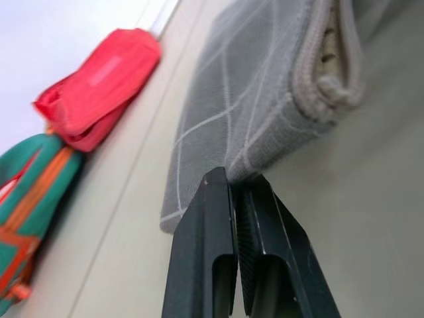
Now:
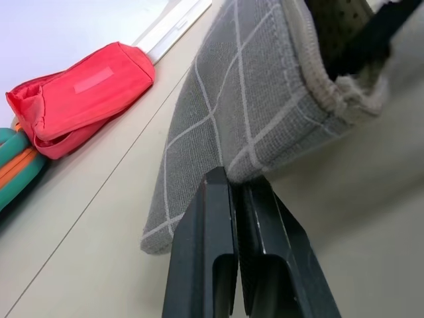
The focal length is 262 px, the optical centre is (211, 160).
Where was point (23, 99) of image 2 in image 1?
[48, 104]
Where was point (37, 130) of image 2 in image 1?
[66, 128]
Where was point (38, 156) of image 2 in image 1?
[73, 152]
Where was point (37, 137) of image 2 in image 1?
[68, 134]
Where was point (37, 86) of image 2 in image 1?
[56, 91]
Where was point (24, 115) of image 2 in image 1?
[52, 119]
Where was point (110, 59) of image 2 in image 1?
[115, 47]
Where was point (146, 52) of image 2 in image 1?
[147, 30]
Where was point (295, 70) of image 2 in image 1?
moved
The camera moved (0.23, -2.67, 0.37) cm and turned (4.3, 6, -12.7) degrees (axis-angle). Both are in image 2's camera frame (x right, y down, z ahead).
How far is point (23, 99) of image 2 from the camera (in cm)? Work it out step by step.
In image 1: (48, 104)
Lens distortion: small
With the camera's turn undone = (48, 104) rotated by (-4.3, -6, 12.7) degrees = (27, 82)
Parallax in y = 82 − 99 = -17 px
Pixels from centre = 82 − 160 = -78 px
Depth = (focal length × move down − pixels from centre × move ahead) / parallax = (262 × (-2.67) − (-78) × 0.37) / (-17) = (-699.54 − (-28.86)) / (-17) = -670.68 / (-17) = 39.5 cm
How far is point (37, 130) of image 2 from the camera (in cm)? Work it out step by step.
In image 1: (66, 128)
Lens distortion: small
With the camera's turn undone = (66, 128) rotated by (-4.3, -6, 12.7) degrees = (39, 110)
Parallax in y = 110 − 130 = -20 px
Pixels from centre = 110 − 160 = -50 px
Depth = (focal length × move down − pixels from centre × move ahead) / parallax = (262 × (-2.67) − (-50) × 0.37) / (-20) = (-699.54 − (-18.5)) / (-20) = -681.04 / (-20) = 34.1 cm
